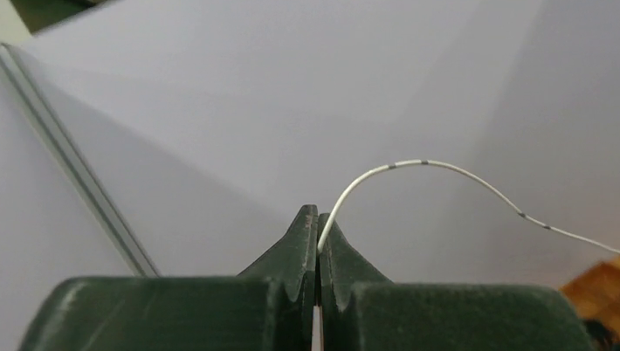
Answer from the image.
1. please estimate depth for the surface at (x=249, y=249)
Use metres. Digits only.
0.773
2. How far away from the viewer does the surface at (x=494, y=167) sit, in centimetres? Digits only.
79.0
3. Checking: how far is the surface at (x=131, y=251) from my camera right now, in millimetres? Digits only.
736
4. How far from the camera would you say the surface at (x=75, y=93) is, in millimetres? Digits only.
655
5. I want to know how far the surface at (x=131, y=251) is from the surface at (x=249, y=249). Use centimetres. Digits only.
22.5
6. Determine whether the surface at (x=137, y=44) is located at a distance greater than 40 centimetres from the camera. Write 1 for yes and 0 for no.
1
